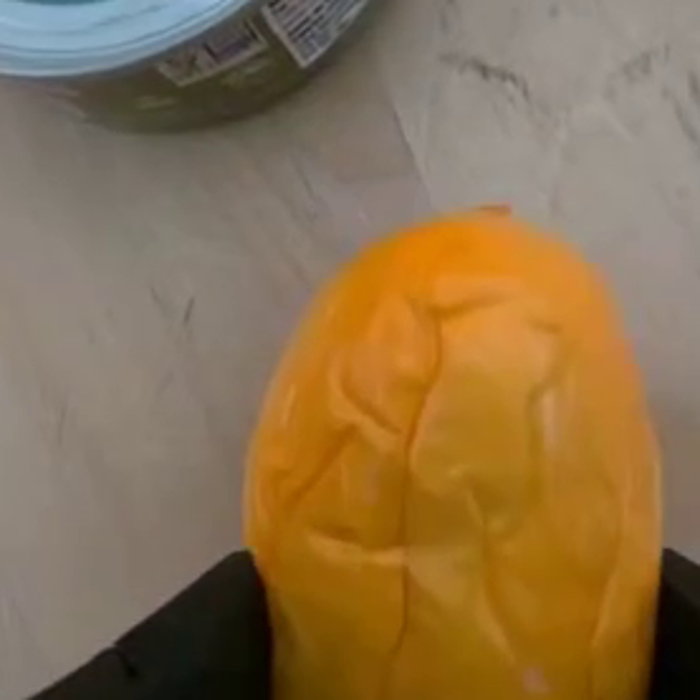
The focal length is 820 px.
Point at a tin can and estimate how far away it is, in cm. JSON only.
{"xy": [122, 18], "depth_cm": 9.6}
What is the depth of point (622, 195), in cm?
12.0
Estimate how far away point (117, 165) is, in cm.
12.8
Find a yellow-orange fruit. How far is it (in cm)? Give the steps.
Position in the image: (453, 509)
Edge pixels: (246, 548), (660, 548)
Size in pixels = 660 - 246 = 414 px
Physical size ~ 4.5 cm
Depth = focal length * physical size / size in pixels = 820 * 4.5 / 414 = 8.9 cm
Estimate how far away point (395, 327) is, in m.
0.09
